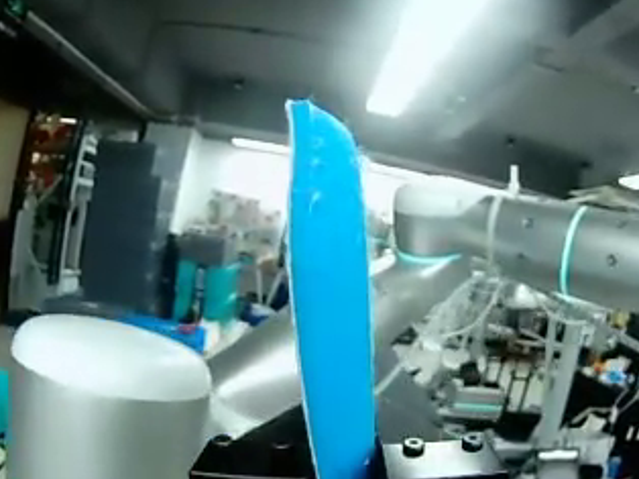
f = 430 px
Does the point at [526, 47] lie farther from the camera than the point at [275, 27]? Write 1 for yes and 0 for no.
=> 0
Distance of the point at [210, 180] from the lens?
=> around 4.63 meters
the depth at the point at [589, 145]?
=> around 3.57 meters
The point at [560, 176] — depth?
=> around 4.29 meters
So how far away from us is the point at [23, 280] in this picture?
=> around 3.27 meters
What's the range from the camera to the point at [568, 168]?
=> around 4.27 meters
